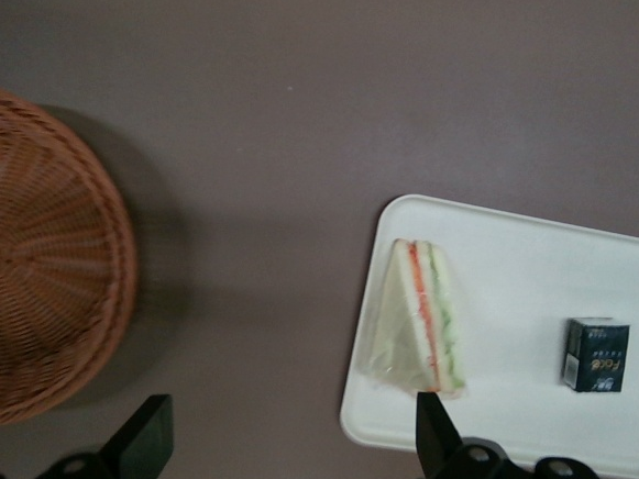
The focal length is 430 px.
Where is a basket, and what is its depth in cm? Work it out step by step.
Position in the image: (67, 240)
Opposite edges: (68, 129), (68, 397)
Size in pixels = 397 − 129 = 268 px
True size ≈ 22.9 cm
Distance from the camera = focal length × true size ÷ size in pixels = 430 × 22.9 ÷ 268 = 36.7 cm
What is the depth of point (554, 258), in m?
0.445
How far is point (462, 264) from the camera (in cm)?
43.9
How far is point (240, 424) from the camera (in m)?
0.445
